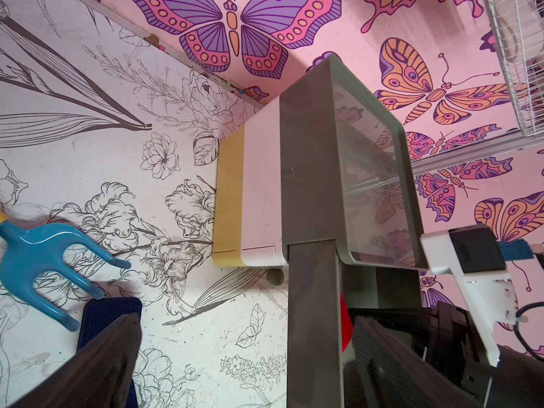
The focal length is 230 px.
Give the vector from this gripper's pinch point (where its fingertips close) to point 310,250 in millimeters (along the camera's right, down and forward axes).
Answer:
(45, -9, 120)

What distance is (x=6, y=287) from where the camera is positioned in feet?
0.60

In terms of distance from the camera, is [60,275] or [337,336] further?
[60,275]

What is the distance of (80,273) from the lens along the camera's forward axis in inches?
8.98

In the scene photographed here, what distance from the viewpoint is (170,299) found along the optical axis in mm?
288

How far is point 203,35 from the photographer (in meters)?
0.37

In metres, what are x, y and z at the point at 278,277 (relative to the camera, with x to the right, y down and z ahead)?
(0.009, 0.121, 0.405)

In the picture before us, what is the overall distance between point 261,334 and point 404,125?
58.6 centimetres

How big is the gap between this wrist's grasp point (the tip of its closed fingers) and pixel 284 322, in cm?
35.3

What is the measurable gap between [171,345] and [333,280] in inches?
8.78

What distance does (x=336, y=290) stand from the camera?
19.1cm

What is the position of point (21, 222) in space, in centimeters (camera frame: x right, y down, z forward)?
(-24.9, 1.8, 20.2)

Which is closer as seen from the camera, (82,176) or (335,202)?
(335,202)

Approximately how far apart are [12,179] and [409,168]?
1.590 ft

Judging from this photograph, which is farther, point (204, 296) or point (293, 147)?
point (204, 296)

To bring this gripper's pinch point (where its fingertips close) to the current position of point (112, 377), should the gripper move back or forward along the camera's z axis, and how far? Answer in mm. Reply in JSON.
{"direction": "back", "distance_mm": 24}

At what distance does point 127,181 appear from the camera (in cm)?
27.8

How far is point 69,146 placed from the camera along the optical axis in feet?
0.79

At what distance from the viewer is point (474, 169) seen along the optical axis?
2.377 feet

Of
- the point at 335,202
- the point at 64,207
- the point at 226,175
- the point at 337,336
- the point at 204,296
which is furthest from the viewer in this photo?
the point at 226,175

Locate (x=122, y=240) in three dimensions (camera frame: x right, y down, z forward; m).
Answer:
(-0.183, 0.042, 0.262)

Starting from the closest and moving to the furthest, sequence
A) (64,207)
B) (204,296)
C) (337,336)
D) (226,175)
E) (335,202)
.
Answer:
1. (337,336)
2. (335,202)
3. (64,207)
4. (204,296)
5. (226,175)

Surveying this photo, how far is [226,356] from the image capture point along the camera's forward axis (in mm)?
327

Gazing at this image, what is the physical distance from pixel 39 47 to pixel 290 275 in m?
0.37

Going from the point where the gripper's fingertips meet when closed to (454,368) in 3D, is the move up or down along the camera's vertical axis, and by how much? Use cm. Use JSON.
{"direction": "down", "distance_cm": 7.0}

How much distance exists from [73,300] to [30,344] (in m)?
0.04
